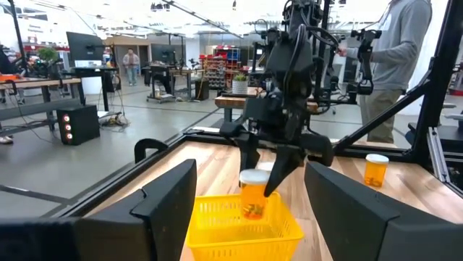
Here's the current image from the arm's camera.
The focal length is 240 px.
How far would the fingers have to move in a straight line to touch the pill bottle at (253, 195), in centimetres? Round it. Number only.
25
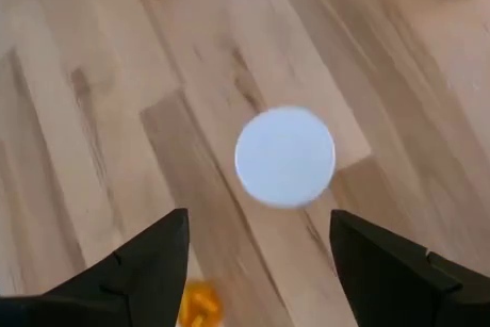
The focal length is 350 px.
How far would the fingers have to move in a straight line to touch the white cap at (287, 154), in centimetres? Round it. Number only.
5
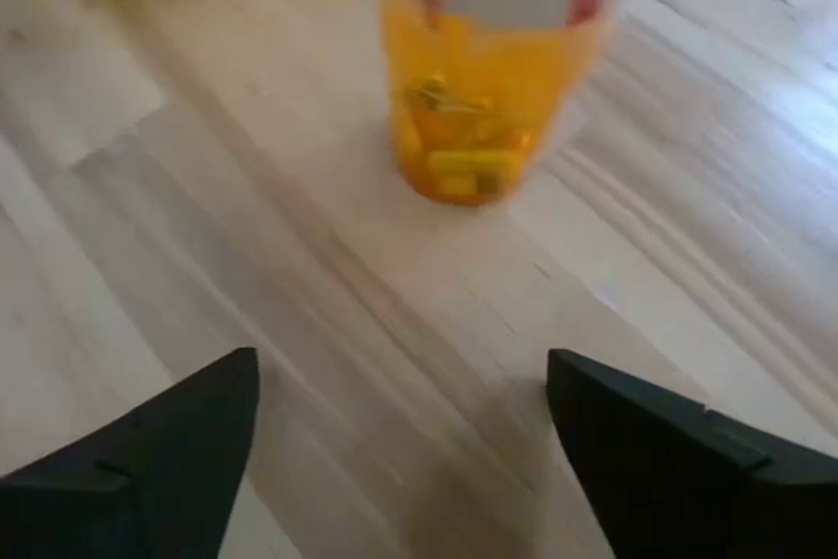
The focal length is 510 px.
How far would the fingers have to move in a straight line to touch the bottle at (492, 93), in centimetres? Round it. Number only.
6
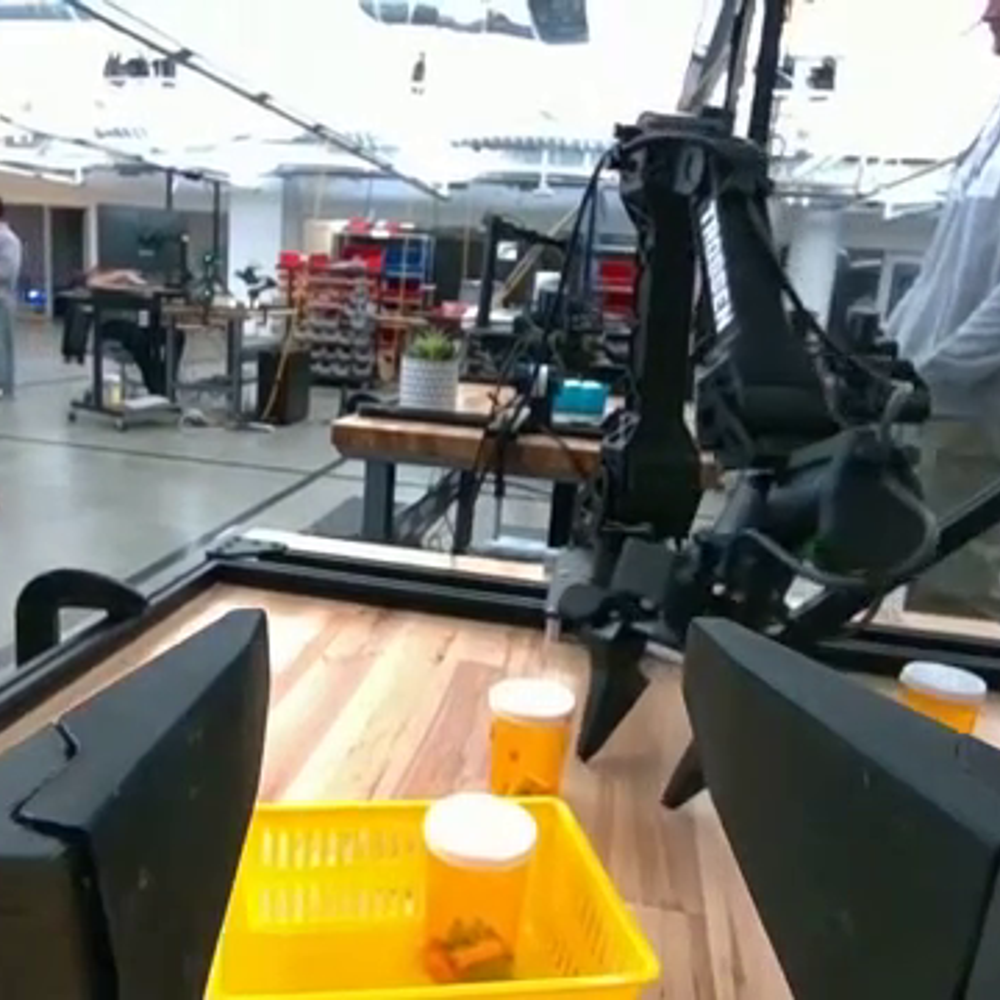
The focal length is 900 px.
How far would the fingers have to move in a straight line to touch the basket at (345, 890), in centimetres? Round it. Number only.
33
